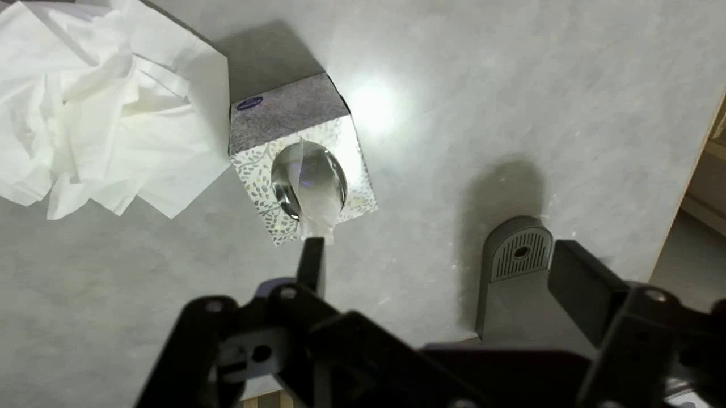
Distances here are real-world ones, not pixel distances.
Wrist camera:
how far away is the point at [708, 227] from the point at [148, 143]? 140.0 centimetres.
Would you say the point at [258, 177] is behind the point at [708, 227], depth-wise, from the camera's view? Nope.
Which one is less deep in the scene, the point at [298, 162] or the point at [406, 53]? The point at [298, 162].
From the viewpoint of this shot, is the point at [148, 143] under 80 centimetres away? Yep.
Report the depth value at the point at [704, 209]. 112.2 centimetres.
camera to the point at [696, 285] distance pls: 107.3 centimetres.
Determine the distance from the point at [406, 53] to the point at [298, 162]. 19.9 centimetres.
